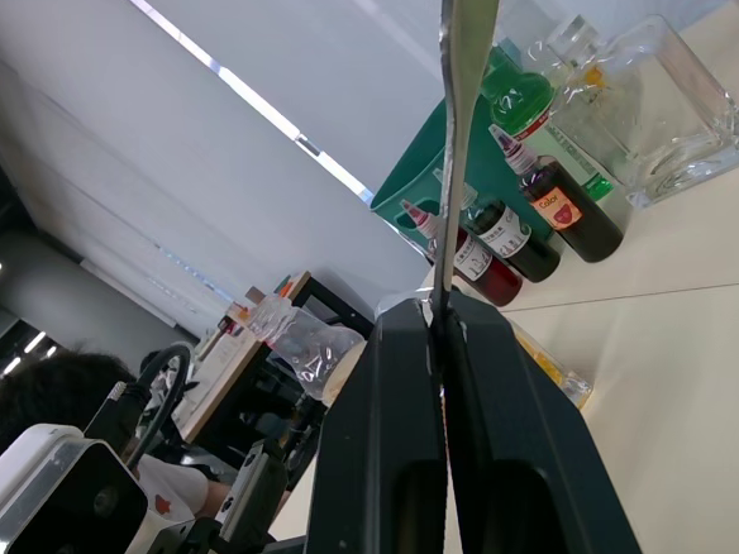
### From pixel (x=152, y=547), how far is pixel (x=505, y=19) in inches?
18.8in

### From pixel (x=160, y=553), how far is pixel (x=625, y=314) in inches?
12.5in

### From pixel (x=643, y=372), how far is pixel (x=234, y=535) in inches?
9.9in

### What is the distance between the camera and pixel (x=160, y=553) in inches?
6.9in

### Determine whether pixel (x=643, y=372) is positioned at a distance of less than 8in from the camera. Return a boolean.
False

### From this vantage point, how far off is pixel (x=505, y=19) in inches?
17.8in

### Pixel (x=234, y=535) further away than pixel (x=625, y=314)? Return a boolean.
False

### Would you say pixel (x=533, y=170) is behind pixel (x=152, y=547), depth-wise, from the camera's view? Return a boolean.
True

